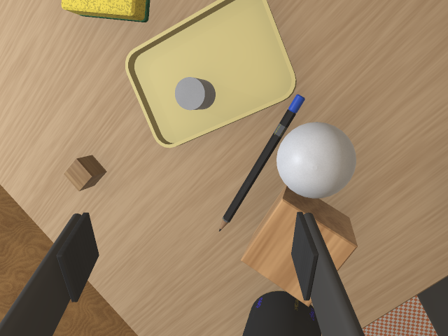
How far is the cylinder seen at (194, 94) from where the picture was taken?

24.9 cm or so.

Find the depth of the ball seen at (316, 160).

Close to 20.9 cm.

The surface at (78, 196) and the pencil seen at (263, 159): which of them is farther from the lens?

My answer is the surface at (78, 196).

